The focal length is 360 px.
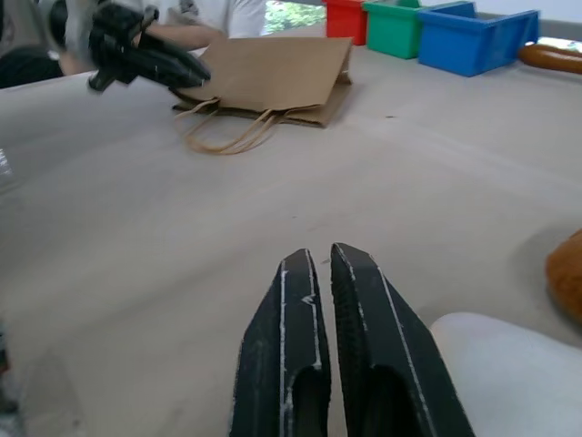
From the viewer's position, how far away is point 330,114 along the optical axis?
0.396 meters

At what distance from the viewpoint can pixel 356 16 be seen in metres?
0.632

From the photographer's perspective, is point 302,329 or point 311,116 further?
point 311,116

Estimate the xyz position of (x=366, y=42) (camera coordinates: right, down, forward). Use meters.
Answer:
(0.145, -0.319, 0.643)

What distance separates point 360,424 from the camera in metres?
0.064

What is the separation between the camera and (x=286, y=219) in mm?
263

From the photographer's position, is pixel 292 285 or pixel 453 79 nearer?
pixel 292 285

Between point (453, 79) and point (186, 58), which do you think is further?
point (453, 79)

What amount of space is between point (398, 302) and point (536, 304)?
6.41 inches

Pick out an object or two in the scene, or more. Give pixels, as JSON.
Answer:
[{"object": "white toy", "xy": [509, 364]}]

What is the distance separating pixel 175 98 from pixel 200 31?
1.951 ft

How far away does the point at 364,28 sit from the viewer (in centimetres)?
63.4

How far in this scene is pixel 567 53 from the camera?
0.479m

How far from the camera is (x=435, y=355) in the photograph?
0.062 meters

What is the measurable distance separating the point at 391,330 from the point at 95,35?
0.371 metres

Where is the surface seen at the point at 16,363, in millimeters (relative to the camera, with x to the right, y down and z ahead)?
(-142, 76, 187)

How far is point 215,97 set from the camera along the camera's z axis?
0.409 m

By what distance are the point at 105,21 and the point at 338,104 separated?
24.9cm
